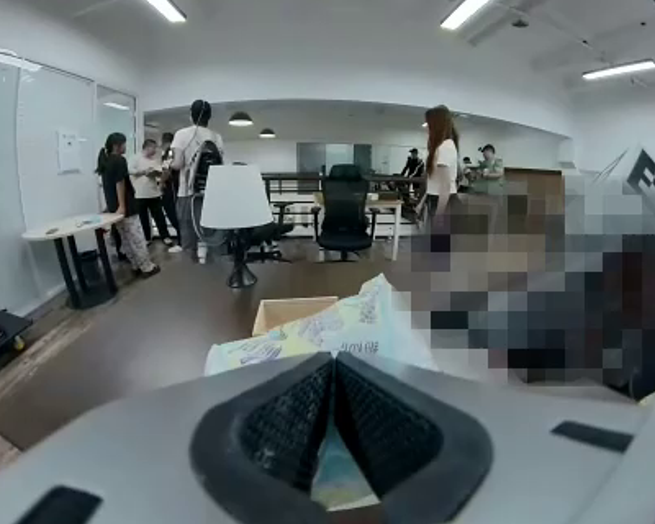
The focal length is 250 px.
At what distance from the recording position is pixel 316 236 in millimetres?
2439

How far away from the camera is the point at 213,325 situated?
55.6 centimetres

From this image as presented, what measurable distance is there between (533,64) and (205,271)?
19.693 ft

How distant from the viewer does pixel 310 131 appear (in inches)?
205.11

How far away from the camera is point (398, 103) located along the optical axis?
3.160 meters

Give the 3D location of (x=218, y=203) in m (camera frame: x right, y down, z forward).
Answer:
(-0.290, -0.151, 0.611)

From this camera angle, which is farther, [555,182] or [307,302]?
[555,182]

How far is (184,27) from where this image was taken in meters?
2.455

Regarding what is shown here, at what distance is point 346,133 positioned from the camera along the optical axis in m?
5.225

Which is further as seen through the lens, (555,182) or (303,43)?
(555,182)

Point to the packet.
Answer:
(320, 331)

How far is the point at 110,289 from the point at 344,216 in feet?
8.477

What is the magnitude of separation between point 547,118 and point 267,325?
5.855 m

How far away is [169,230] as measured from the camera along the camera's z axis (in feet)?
12.121

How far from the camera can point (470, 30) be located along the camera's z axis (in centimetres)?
249.8

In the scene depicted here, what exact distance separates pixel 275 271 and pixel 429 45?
4268mm

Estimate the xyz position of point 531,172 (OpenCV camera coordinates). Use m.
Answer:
(4.924, -2.042, 4.655)

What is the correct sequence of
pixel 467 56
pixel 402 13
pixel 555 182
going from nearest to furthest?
pixel 402 13, pixel 467 56, pixel 555 182
